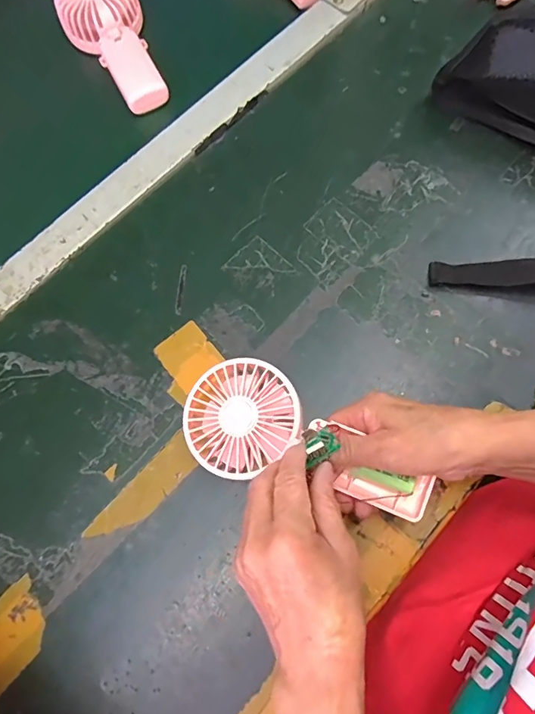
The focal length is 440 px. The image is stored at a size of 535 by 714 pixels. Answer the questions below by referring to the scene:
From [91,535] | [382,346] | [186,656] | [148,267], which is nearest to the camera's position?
[186,656]

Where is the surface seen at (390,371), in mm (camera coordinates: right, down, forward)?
(105, 13, 375)

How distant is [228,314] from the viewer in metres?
0.401

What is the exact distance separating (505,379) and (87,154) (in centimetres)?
49.7

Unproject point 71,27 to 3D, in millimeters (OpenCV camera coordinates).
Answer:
(-209, -351, 486)

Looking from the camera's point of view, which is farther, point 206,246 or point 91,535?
point 206,246

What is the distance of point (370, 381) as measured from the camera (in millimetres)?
375

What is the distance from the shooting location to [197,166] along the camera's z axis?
456mm

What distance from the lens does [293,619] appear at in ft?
0.768

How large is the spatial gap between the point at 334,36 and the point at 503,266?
321 mm

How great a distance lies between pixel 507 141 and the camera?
0.440 m

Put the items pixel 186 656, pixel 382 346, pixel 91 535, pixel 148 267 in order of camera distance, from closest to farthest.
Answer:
pixel 186 656 → pixel 91 535 → pixel 382 346 → pixel 148 267

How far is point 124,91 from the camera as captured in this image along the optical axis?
0.468m

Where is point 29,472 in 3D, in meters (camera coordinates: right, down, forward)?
(-0.196, 0.096, 0.361)

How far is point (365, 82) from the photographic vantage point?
47.8cm

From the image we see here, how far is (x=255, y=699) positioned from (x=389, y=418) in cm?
21.8

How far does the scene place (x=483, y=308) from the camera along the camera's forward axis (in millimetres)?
385

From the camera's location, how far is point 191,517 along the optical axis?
34.4 cm

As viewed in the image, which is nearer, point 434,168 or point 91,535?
point 91,535

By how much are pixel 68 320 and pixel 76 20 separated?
33.1 centimetres

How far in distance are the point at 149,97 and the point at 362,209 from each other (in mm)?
250

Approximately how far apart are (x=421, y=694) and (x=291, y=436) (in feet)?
0.651

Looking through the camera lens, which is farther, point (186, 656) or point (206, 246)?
point (206, 246)
